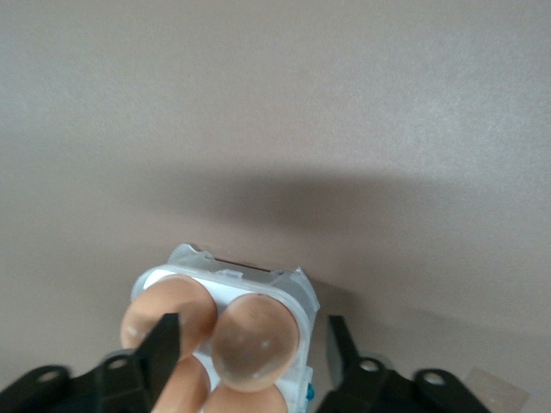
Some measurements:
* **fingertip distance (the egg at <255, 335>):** 0.7 in
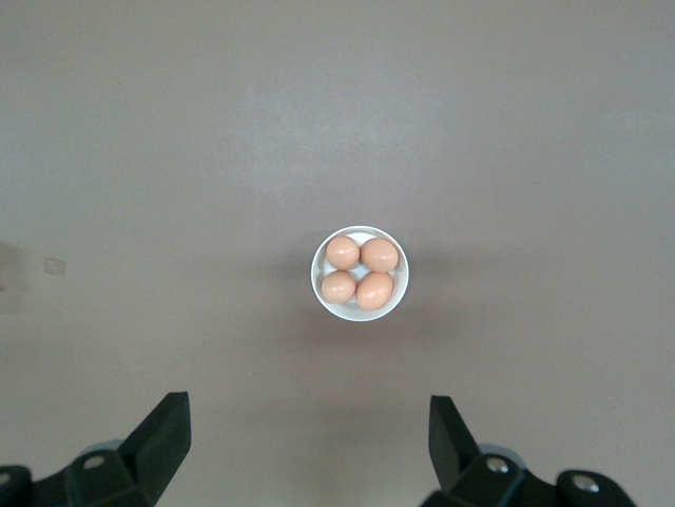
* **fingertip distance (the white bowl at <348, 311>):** 13.8 in
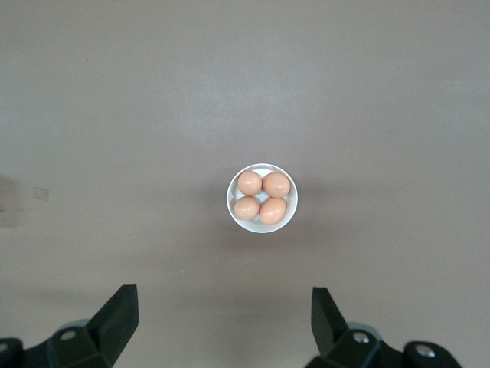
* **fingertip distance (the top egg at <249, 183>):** 13.1 in
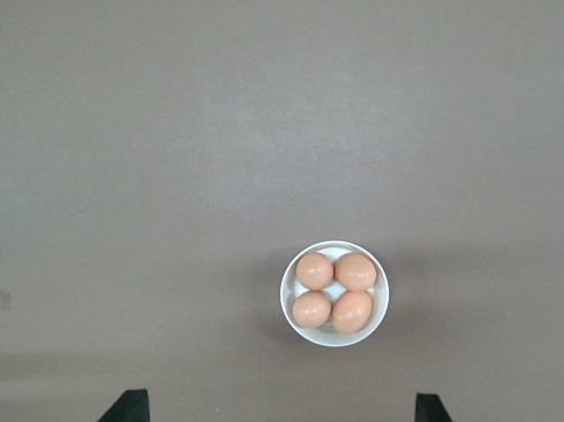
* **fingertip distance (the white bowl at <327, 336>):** 13.8 in
